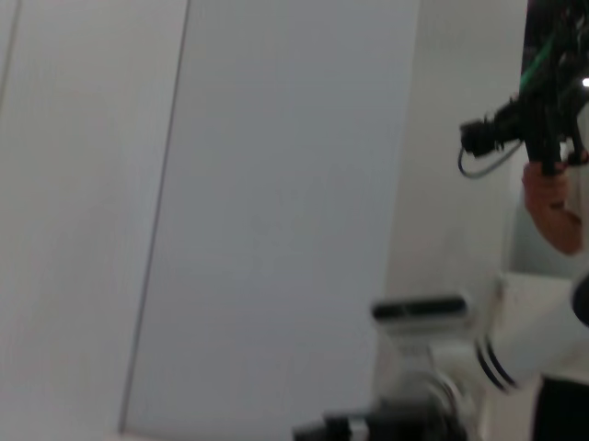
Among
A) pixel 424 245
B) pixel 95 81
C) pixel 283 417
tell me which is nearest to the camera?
pixel 95 81

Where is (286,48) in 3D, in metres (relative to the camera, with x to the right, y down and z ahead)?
(-0.003, -0.297, 0.955)

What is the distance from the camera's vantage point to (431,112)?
5.189ft

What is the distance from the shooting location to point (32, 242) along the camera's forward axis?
64.8cm

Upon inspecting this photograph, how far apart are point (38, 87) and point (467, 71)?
4.162 feet

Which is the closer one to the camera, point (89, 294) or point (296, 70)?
point (89, 294)

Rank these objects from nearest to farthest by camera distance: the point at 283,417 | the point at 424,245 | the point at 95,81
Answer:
the point at 95,81, the point at 283,417, the point at 424,245

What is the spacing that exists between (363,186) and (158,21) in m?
0.422

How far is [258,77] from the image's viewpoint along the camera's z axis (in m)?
0.956

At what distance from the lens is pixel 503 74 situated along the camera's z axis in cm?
157.7

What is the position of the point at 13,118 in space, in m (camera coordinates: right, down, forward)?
(-0.287, -0.110, 0.592)

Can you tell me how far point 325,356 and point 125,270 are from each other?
13.50 inches

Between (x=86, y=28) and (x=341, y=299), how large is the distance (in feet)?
1.754

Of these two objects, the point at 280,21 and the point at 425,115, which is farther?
the point at 425,115

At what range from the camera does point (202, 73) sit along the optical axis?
97.1 centimetres

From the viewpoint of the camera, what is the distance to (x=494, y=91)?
5.158 ft

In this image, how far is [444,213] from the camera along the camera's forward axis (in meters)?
1.546

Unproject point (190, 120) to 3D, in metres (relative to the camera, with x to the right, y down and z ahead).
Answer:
(-0.168, -0.175, 0.963)

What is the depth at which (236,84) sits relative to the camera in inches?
37.78

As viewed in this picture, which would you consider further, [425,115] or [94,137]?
[425,115]

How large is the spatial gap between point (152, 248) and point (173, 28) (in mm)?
376

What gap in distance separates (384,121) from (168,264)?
0.428 metres

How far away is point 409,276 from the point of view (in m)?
1.535
